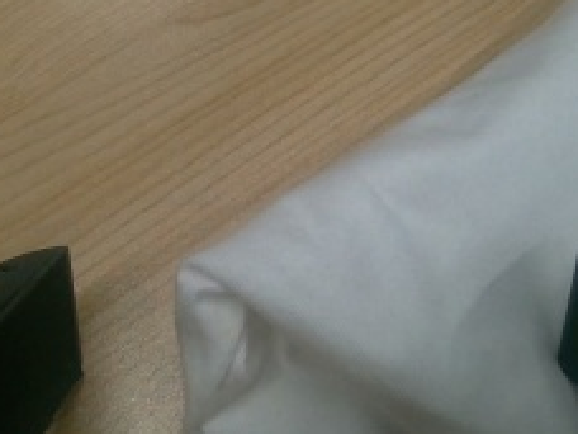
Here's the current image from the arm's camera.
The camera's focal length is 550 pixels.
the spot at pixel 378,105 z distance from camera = 13.0 cm.
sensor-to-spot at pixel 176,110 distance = 12.3 cm.
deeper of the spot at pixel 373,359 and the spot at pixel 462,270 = The spot at pixel 462,270.
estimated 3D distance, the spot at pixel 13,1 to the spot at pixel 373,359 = 12.0 cm.
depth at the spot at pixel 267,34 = 13.7 cm.
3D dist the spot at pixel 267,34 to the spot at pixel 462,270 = 7.3 cm.
